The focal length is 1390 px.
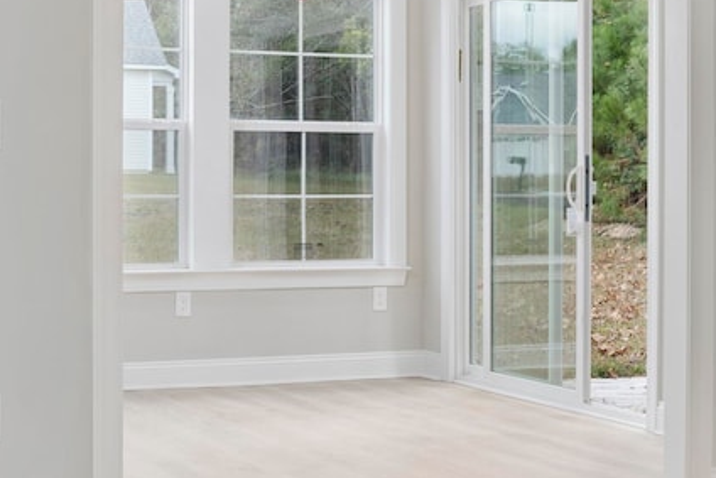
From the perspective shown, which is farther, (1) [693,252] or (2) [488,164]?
(2) [488,164]

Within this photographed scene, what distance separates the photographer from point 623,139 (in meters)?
8.06

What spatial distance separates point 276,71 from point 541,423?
243 centimetres

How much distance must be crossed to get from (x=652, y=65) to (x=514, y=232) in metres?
1.41

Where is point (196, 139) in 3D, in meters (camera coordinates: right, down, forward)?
(-0.83, -0.51, 7.10)

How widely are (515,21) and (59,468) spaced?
400 centimetres

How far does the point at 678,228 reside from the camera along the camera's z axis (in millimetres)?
4343

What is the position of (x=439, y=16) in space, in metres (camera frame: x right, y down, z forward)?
(0.44, -1.19, 7.35)

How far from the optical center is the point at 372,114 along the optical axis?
24.8ft

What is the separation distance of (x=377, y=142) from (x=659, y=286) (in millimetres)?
2230

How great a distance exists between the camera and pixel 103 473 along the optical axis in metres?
3.46

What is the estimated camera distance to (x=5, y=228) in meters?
3.48

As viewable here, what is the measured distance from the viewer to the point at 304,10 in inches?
290

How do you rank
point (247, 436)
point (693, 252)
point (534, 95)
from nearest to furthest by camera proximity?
point (693, 252)
point (247, 436)
point (534, 95)

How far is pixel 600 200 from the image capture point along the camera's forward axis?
8276 mm

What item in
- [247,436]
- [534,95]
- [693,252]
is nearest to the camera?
[693,252]

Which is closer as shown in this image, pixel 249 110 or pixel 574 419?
pixel 574 419

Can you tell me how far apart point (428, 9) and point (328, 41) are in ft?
1.86

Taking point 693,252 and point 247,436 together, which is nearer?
point 693,252

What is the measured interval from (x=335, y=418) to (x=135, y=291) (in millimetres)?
1402

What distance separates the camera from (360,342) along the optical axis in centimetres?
746

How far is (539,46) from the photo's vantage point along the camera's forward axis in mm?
6651

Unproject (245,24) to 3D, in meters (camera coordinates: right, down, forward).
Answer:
(-0.59, -1.12, 7.25)
